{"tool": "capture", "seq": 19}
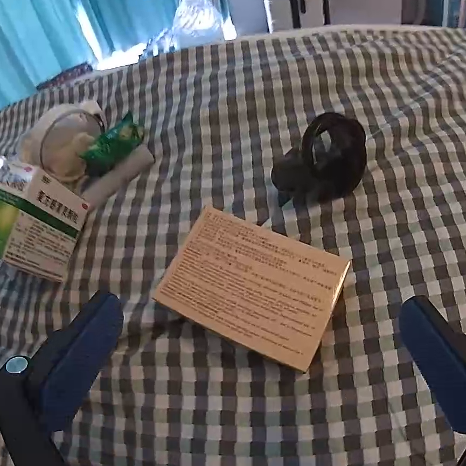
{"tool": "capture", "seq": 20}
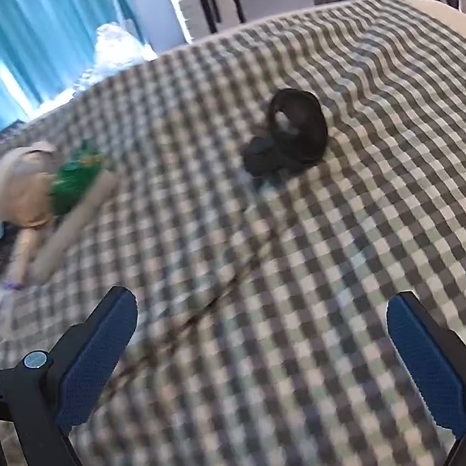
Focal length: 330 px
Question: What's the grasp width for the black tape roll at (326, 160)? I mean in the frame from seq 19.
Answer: 7.1 centimetres.

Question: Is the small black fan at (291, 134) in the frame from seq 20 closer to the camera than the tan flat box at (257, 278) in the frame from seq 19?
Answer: No.

